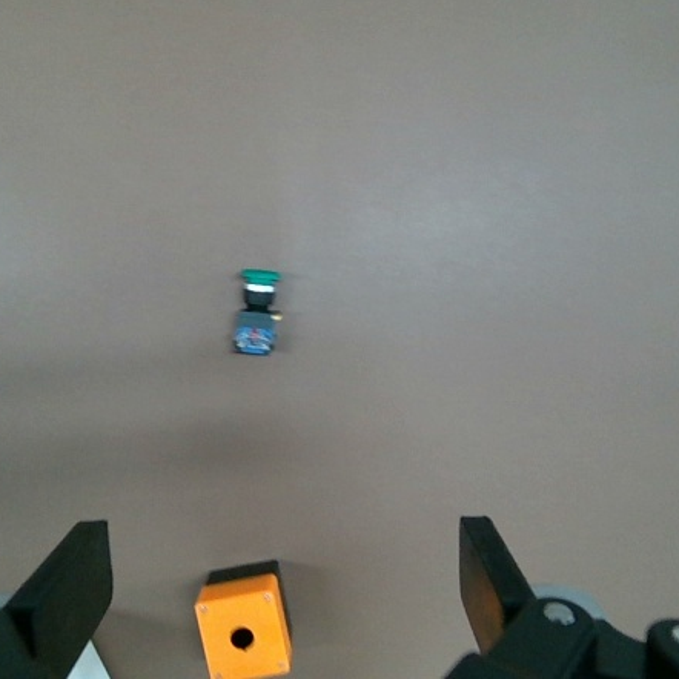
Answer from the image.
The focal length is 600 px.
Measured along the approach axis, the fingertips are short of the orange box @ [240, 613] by 343mm.
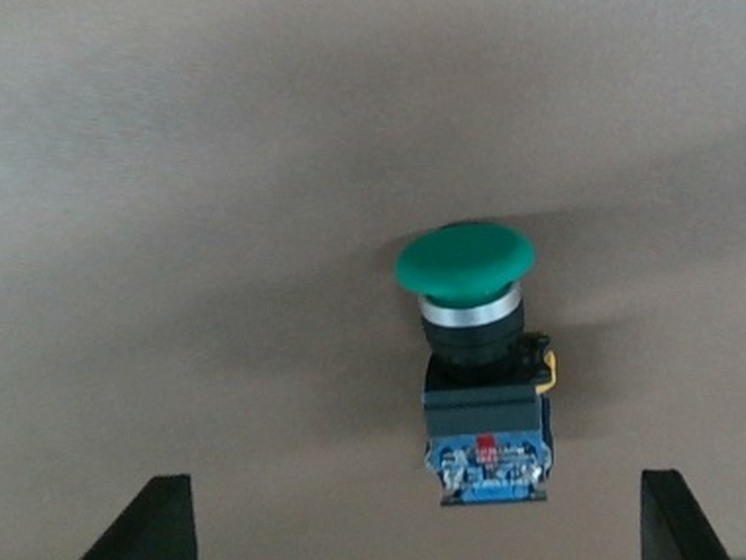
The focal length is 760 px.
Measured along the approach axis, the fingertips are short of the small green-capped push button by 56mm.
